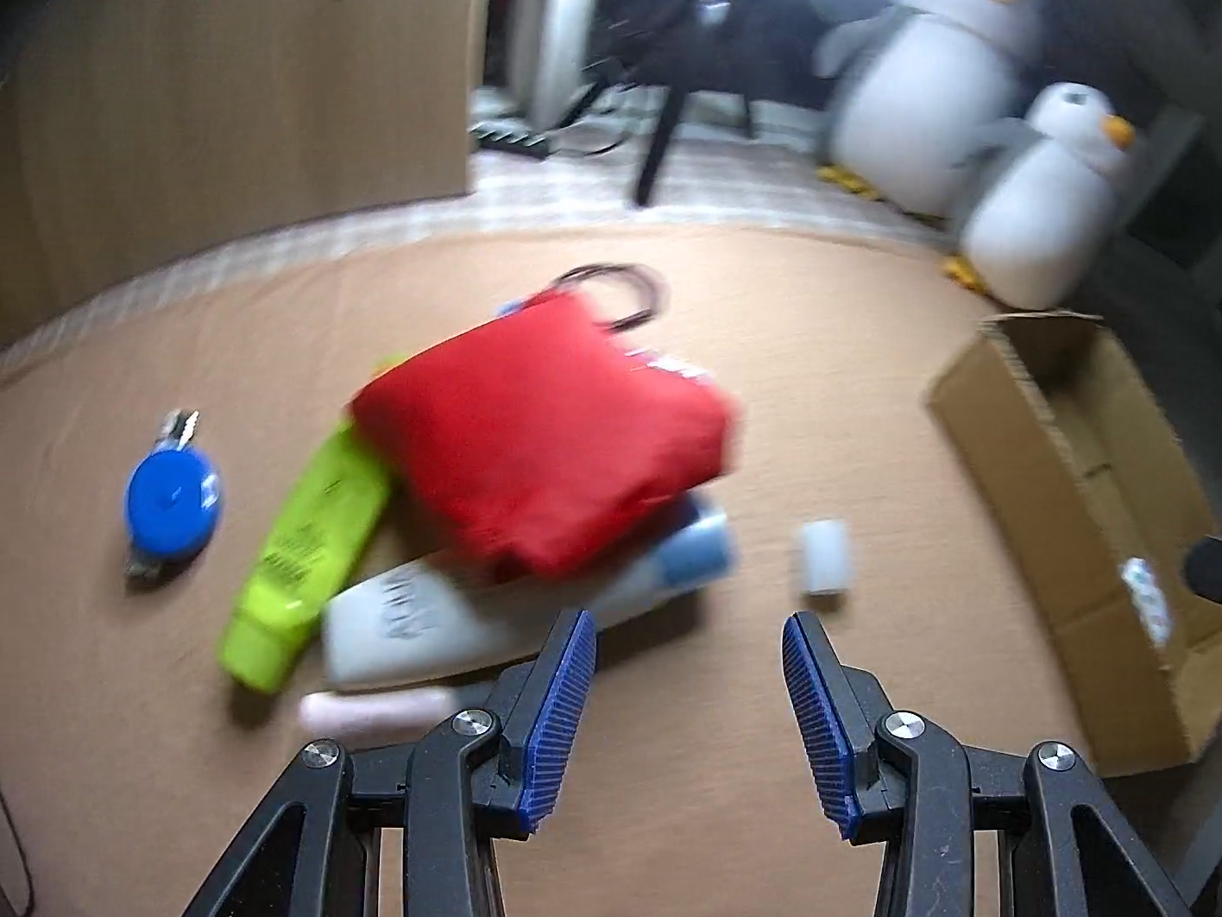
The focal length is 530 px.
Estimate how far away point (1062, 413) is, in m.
0.310
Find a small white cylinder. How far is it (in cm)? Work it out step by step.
Position in the image: (826, 554)
Opposite edges: (824, 521), (826, 594)
Size in the image = sqrt((826 - 824)^2 + (594 - 521)^2) = 73 px
Real size: about 3.0 cm
Depth = focal length * real size / size in the image = 530 * 3.0 / 73 = 21.8 cm
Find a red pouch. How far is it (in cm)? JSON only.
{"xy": [548, 428], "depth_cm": 16.1}
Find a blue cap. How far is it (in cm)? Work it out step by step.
Position in the image: (696, 550)
Opposite edges: (674, 587), (723, 512)
Size in the image = sqrt((723 - 674)^2 + (587 - 512)^2) = 90 px
Real size: about 3.1 cm
Depth = focal length * real size / size in the image = 530 * 3.1 / 90 = 18.3 cm
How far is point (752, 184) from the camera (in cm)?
36.5
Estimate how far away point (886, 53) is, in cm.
30.5
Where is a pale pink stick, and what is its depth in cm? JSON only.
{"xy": [374, 709], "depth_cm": 13.4}
